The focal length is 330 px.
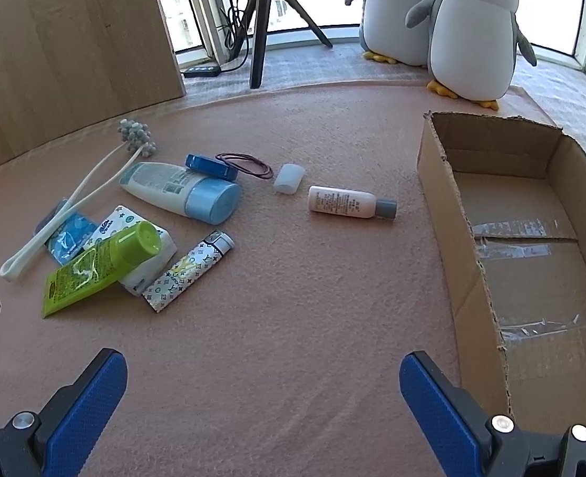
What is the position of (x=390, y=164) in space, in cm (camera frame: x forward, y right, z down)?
(30.1, 9.5, -7.2)

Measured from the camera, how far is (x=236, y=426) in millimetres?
175

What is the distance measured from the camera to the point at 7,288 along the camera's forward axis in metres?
0.260

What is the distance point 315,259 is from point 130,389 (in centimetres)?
16.8

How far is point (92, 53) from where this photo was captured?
372 mm

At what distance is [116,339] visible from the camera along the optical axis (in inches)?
8.56

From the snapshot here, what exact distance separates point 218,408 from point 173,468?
0.053 meters

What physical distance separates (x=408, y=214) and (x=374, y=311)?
9.4 centimetres

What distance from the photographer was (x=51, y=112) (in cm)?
42.2

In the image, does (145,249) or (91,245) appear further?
(91,245)

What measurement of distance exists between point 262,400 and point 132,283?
0.133m

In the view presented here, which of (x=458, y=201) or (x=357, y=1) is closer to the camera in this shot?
(x=458, y=201)

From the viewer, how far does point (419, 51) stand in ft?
1.348

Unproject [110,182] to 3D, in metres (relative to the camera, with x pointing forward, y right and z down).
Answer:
(0.316, -0.199, -0.065)

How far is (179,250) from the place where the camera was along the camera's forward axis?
26.4 centimetres

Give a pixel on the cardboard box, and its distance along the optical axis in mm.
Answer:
[440,167], 213 mm

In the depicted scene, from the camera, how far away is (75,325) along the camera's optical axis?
0.746 ft

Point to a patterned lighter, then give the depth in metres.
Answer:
(189, 277), 0.237 metres

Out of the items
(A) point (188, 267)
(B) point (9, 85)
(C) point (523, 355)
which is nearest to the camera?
(C) point (523, 355)
